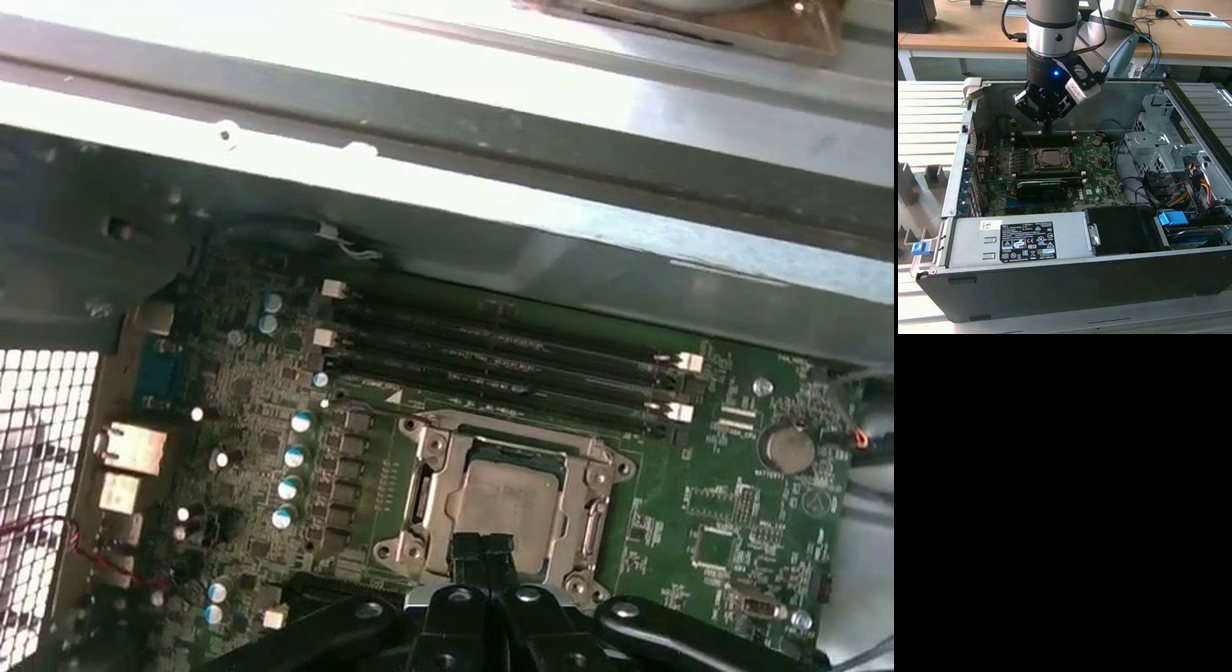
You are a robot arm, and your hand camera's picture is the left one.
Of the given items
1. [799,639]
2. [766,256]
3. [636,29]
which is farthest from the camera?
[636,29]

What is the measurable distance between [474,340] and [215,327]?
0.113 meters

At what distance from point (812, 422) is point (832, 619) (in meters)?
0.093

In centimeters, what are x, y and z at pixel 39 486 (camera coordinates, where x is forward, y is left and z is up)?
(18.6, 13.7, -4.9)

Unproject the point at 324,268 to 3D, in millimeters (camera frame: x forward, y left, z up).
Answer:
(241, 52, 32)

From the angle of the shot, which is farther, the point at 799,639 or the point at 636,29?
the point at 636,29

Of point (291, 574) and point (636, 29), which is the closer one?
point (291, 574)

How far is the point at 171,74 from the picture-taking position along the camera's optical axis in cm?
9.2

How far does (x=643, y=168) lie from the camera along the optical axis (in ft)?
0.297

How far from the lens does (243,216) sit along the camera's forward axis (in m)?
0.187

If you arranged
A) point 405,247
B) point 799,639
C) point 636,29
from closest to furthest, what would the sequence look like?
point 405,247 → point 799,639 → point 636,29

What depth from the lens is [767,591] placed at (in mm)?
236

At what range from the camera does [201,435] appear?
9.41 inches

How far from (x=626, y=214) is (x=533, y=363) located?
150 millimetres

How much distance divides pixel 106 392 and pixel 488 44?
0.230 m

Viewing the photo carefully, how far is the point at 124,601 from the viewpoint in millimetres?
227

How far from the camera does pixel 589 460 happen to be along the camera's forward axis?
234 millimetres

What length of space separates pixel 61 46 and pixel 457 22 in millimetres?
217

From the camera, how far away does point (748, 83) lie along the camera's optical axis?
0.866 feet

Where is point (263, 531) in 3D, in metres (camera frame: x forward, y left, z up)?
(0.238, 0.078, -0.081)

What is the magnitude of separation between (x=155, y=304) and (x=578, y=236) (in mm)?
184

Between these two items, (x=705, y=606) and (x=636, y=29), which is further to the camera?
(x=636, y=29)

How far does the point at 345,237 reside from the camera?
207 millimetres
